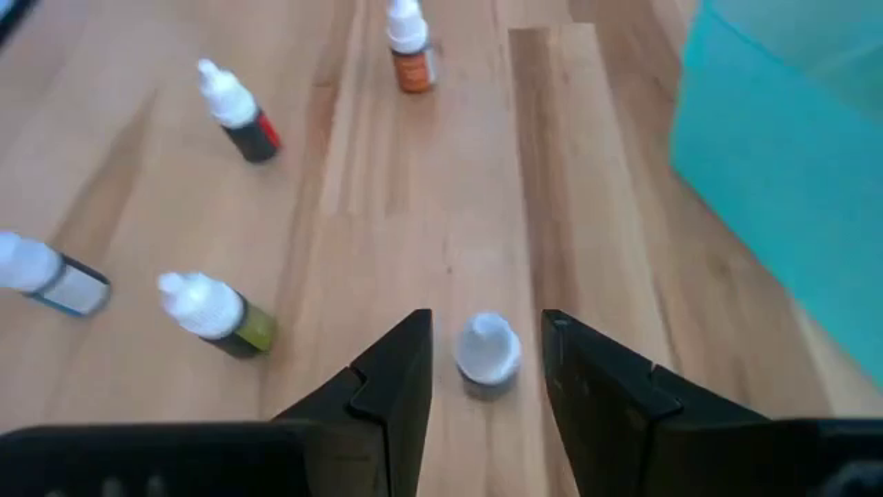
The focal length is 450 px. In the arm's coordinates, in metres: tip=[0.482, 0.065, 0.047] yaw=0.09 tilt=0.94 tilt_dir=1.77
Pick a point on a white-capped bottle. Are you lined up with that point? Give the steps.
White-capped bottle: at (486, 349)
Going straight down, the gripper lands at: (496, 358)
Offset right in the image ~ -0.002 m
Offset up in the image ~ 0.001 m
Image right, in the arm's axes = (cos(yaw), sin(yaw)) = (cos(0.09), sin(0.09)) = (0.996, 0.090)
Image up, in the arm's axes = (-sin(yaw), cos(yaw)) = (-0.090, 0.996)
Move = offset right * image right + offset up * image up = -0.002 * (0.996, 0.090) + 0.001 * (-0.090, 0.996) = (-0.002, 0.001) m
New position = tip + move = (0.482, 0.065) + (-0.002, 0.001) = (0.480, 0.066) m
Length of the move = sqrt((-0.002)**2 + 0.001**2) = 0.002 m
Lined up (within 0.02 m)? 0.002 < 0.02, so yes
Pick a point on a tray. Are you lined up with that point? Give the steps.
Tray: at (773, 153)
Going straight down, the gripper lands at: (496, 358)
Offset right in the image ~ 0.088 m
Offset up in the image ~ 0.053 m
Image right, in the arm's axes = (cos(yaw), sin(yaw)) = (cos(0.09), sin(0.09)) = (0.996, 0.090)
Image up, in the arm's axes = (-sin(yaw), cos(yaw)) = (-0.090, 0.996)
Move = offset right * image right + offset up * image up = 0.088 * (0.996, 0.090) + 0.053 * (-0.090, 0.996) = (0.083, 0.061) m
New position = tip + move = (0.482, 0.065) + (0.083, 0.061) = (0.565, 0.126) m
Length of the move = sqrt(0.083**2 + 0.061**2) = 0.103 m
Lined up (within 0.02 m)? 0.103 >= 0.02, so no
